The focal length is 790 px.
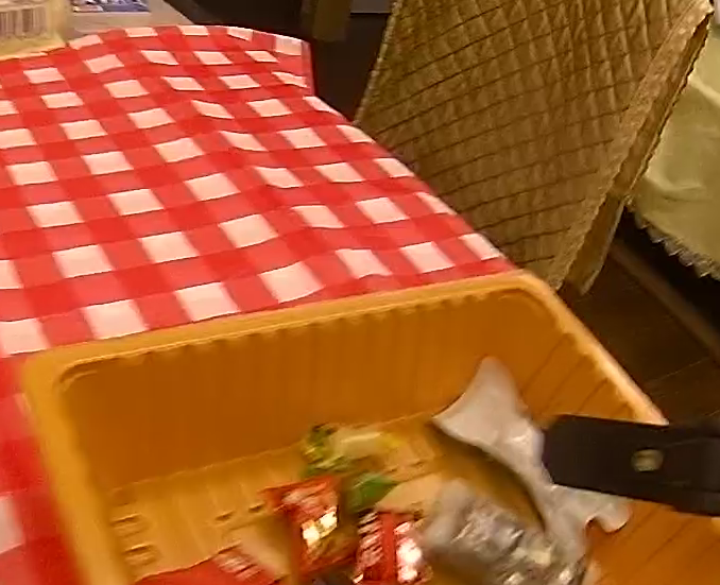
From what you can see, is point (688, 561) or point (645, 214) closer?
point (688, 561)

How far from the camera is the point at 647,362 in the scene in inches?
74.65

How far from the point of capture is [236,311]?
1.483ft

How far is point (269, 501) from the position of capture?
0.35 meters

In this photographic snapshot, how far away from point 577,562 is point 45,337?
0.29 metres

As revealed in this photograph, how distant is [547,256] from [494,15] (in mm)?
317

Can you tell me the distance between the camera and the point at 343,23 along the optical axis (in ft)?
10.03

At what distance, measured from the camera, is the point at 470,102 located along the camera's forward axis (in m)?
1.05

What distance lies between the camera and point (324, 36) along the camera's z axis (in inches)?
119.72

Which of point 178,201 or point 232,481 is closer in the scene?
point 232,481

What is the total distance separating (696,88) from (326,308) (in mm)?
1827

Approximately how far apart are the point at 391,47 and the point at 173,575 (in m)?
0.97

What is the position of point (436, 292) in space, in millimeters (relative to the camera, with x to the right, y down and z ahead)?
(39, -1, 398)

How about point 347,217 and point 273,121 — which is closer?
point 347,217

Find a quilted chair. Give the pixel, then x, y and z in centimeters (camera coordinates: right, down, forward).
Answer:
(528, 73), at (22.5, -27.9, 98.1)

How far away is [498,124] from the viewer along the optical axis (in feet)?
3.38

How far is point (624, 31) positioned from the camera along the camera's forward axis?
2.841ft

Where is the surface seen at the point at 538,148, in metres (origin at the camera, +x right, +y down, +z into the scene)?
(0.233, -0.185, 0.989)
